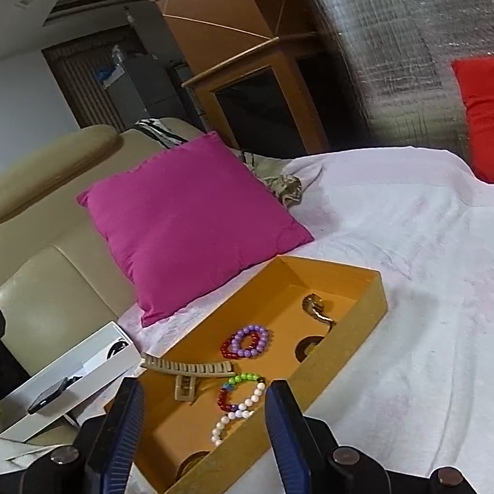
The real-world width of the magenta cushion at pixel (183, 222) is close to 36.1 cm.
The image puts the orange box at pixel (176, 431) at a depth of 44.5 cm.
